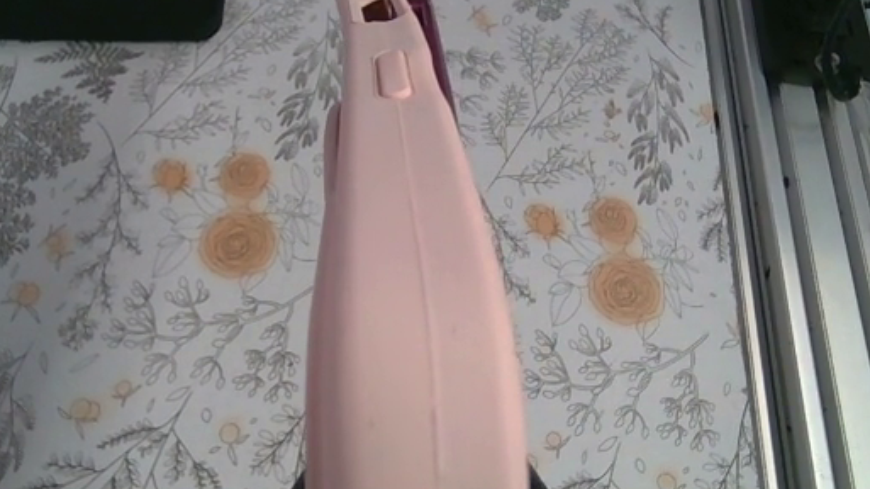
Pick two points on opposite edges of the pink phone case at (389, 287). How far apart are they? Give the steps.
True size: about 1.8 cm
Edge pixels: (314, 287), (504, 287)
Size in pixels = 504 - 314 = 190 px
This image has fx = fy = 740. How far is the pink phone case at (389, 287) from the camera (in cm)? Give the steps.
Distance = focal length * true size / size in pixels = 740 * 1.8 / 190 = 7.0 cm
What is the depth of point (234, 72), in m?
0.434
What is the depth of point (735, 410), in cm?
35.8
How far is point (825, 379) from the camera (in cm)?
36.8
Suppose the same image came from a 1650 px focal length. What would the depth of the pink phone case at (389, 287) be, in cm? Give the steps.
Distance = focal length * true size / size in pixels = 1650 * 1.8 / 190 = 15.6 cm
